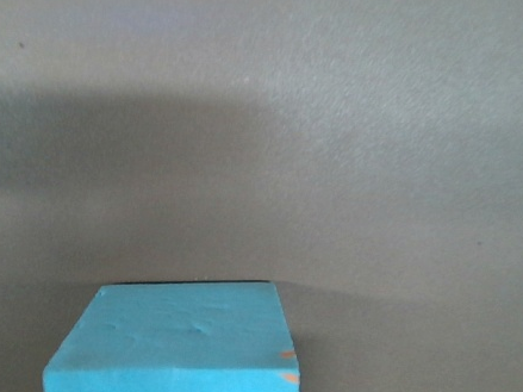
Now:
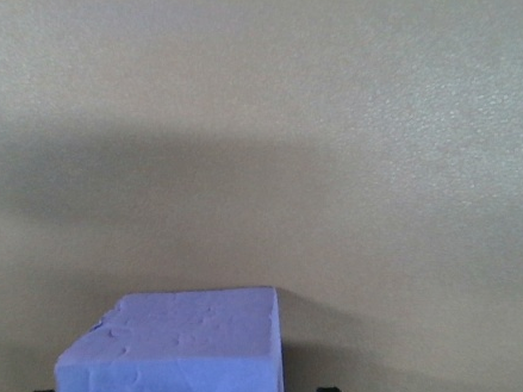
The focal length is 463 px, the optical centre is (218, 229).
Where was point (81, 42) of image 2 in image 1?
out of view
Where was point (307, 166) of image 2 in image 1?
out of view
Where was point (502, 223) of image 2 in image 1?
[40, 382]
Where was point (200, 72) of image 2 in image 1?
out of view
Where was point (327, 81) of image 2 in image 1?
out of view
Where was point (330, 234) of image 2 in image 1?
out of view
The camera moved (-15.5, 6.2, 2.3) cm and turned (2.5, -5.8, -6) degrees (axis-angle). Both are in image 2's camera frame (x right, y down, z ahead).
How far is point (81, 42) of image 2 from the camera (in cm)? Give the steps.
Same point in image 1: out of view, so can't triangulate
Depth ≈ 16.7 cm
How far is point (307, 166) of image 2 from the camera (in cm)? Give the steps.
Same point in image 1: out of view, so can't triangulate
Depth ≈ 16.4 cm
